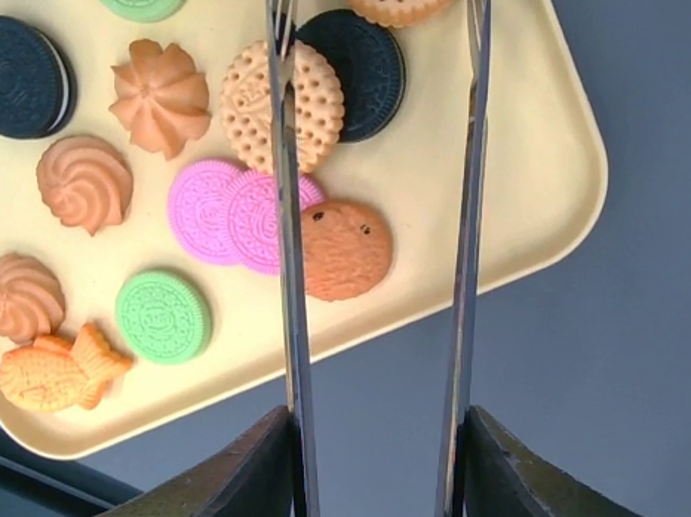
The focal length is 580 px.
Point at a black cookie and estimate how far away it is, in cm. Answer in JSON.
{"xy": [361, 51], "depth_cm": 20.8}
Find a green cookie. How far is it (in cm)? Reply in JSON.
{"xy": [163, 317], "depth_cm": 25.8}
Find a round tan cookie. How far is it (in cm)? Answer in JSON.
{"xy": [349, 237], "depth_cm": 22.9}
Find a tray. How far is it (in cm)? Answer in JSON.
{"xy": [546, 181], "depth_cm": 22.3}
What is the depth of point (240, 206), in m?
0.23
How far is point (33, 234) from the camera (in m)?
0.26
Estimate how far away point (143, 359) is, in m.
0.28
